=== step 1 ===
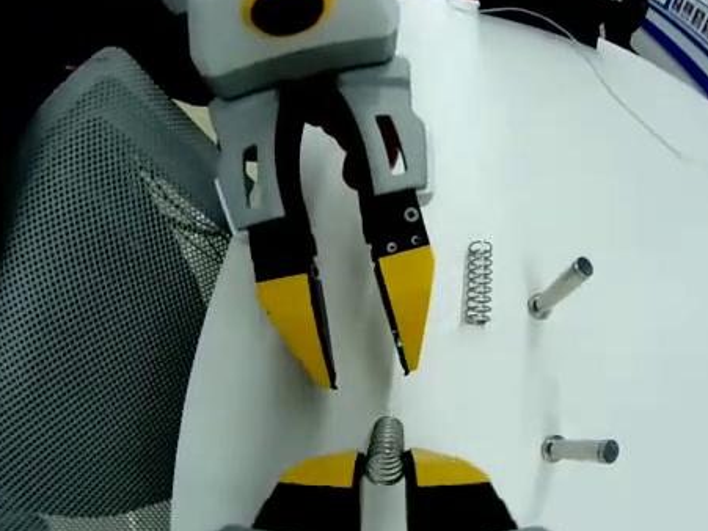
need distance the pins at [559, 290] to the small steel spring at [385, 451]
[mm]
122 millimeters
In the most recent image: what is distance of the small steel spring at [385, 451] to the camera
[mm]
113 millimeters
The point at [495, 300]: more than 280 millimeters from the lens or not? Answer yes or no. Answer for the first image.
no
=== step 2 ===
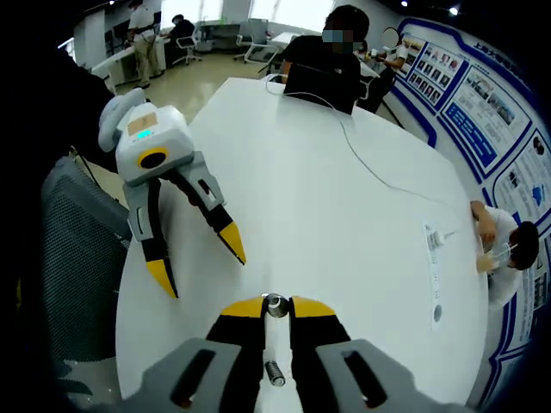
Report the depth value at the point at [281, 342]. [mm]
190 millimeters
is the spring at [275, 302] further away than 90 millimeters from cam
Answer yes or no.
yes
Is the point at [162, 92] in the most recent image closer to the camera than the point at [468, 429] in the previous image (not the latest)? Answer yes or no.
no
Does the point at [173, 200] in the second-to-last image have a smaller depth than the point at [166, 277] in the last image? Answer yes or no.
no
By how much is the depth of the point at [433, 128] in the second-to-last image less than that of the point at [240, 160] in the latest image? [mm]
45 millimeters
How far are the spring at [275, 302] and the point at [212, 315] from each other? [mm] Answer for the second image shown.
129 millimeters
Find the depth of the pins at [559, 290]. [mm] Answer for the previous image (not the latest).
153 millimeters
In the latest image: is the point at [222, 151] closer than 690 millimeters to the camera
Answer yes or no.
yes
